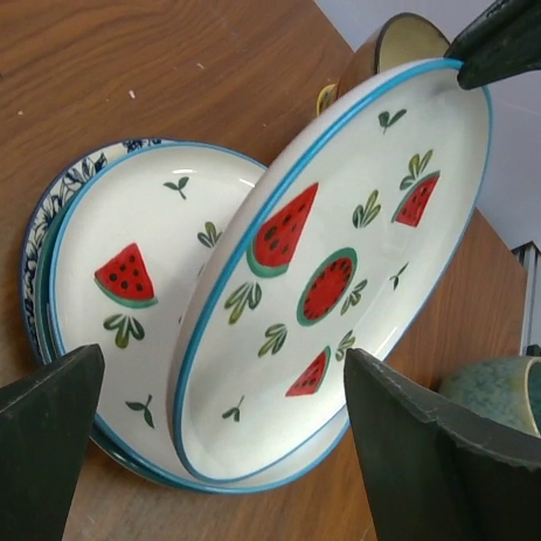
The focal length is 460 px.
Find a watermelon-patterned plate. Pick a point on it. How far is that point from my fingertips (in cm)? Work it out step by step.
Where the fingertips would meet: pixel (221, 359), depth ≈ 14.8 cm
Watermelon-patterned plate: pixel (334, 254), depth ≈ 18.6 cm
Ahead = object depth - fingertip depth = 18.6 - 14.8 = 3.8 cm
Right of the fingertips ≈ 4.4 cm
Down from the fingertips ≈ -3.7 cm
Distance = √(ahead² + right² + down²) = √(3.8² + 4.4² + (-3.7)²) = 6.9 cm
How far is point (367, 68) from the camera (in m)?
0.294
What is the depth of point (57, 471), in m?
0.110
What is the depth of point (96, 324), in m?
0.223
